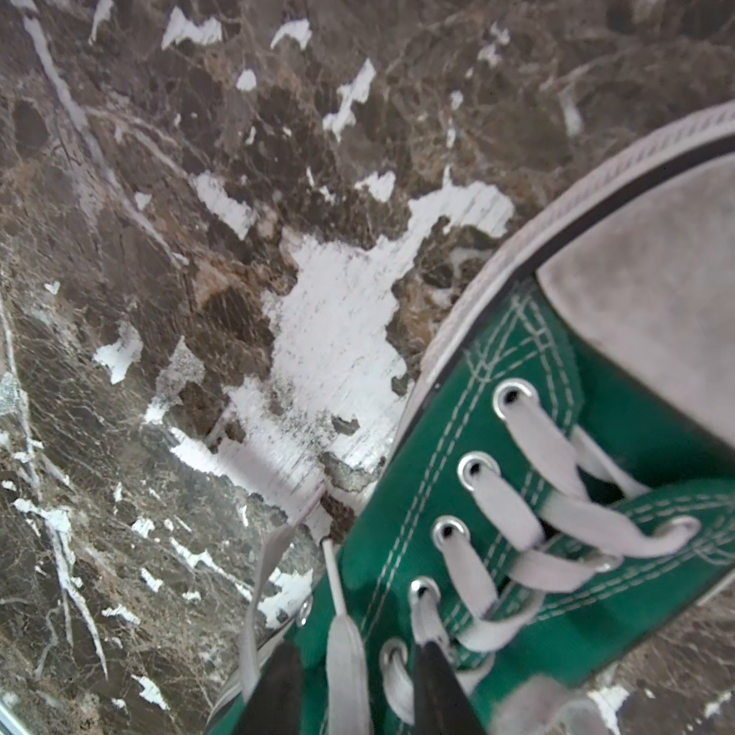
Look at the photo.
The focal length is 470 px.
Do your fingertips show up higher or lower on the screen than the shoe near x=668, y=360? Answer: In the image, the fingertips appear lower than the shoe near x=668, y=360.
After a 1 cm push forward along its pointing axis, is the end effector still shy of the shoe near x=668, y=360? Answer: yes
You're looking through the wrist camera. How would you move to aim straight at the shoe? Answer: Move 6 cm to the right and 5 cm up to align with the shoe.
